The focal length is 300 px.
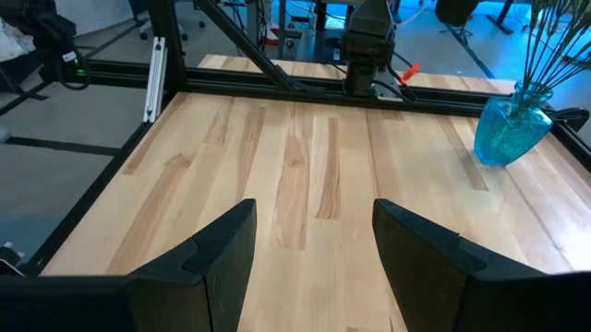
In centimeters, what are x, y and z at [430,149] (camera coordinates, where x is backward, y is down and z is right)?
(-49.9, -2.1, 22.9)

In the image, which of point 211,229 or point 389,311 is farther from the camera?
point 389,311

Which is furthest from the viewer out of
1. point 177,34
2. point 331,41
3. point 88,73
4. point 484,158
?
point 331,41

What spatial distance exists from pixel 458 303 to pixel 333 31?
311.1cm

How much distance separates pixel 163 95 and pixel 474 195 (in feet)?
1.849

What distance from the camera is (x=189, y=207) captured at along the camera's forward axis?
38.3 centimetres

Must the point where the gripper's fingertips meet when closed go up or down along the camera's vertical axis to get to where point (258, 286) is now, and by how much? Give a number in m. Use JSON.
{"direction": "down", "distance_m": 0.110}

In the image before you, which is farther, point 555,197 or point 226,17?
point 226,17

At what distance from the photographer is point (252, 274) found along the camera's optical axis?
0.320 m

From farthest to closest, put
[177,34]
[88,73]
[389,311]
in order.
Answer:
[88,73], [177,34], [389,311]

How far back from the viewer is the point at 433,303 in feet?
0.235

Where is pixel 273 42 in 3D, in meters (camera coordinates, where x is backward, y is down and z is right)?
(-2.824, -1.130, -0.189)

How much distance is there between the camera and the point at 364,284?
319mm

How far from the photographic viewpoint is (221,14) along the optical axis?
50.5cm

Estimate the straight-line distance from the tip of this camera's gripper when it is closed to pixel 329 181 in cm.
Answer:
32.6

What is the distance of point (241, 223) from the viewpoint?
0.082 m

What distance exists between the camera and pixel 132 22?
334.0 cm

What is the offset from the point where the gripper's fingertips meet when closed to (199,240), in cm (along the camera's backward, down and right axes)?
(3.8, 0.0, -3.3)

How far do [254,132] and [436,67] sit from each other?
8.964 feet

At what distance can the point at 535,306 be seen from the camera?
0.046 metres

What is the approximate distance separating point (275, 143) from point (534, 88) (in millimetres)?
375

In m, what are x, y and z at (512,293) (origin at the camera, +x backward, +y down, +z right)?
(-0.050, 0.022, 0.037)

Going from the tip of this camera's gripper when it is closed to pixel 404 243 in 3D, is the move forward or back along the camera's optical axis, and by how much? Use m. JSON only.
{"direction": "back", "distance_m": 0.025}

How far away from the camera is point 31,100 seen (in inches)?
81.41

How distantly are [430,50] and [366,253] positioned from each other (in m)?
3.278

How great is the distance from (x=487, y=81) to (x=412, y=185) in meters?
0.450

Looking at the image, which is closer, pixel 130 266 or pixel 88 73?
pixel 130 266
